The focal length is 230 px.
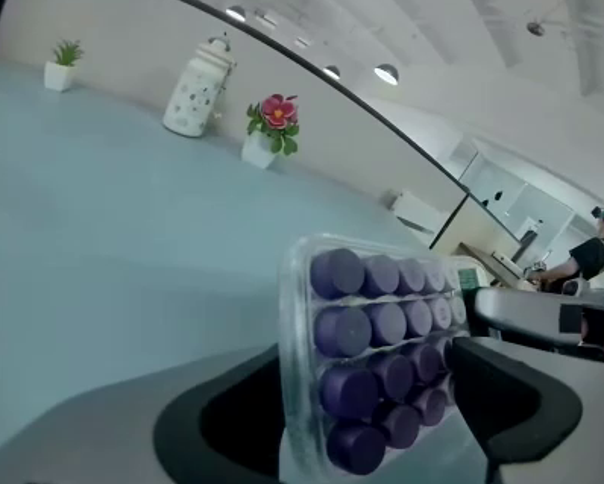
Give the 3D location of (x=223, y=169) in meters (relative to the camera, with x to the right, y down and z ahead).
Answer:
(-0.131, -0.116, 0.375)

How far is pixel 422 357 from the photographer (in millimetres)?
92

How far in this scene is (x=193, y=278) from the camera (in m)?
0.18

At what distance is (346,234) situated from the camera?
399 mm

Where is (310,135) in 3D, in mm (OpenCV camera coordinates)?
(13, -288, 595)

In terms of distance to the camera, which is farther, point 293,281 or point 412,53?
point 412,53

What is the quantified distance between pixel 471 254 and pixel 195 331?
4.786 ft

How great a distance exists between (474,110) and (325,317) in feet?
15.17

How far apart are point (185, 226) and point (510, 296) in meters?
0.27

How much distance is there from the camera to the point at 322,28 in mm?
4108

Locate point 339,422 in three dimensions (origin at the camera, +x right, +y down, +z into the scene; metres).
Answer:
(0.010, 0.072, 0.078)

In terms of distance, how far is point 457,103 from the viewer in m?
3.11

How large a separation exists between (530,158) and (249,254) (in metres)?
3.96

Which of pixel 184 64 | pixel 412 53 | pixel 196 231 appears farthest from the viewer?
pixel 412 53

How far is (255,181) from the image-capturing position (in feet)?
1.30

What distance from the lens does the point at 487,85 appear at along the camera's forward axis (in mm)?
2598

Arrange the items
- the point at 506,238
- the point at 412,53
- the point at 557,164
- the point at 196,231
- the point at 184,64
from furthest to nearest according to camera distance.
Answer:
1. the point at 412,53
2. the point at 557,164
3. the point at 506,238
4. the point at 184,64
5. the point at 196,231

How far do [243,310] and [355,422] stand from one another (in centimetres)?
12.3

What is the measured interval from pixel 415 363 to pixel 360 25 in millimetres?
5874

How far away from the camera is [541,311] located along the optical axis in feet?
0.28

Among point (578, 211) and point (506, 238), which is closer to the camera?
point (506, 238)

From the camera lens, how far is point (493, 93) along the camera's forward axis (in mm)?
2519

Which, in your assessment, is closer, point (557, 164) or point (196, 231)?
point (196, 231)
